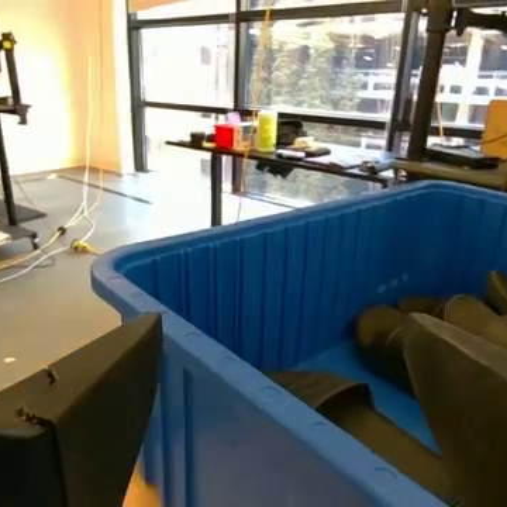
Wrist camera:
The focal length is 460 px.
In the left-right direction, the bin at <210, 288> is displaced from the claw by 4.3 cm left.
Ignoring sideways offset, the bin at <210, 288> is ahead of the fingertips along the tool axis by 30.2 cm.
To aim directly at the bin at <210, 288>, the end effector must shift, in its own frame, down.
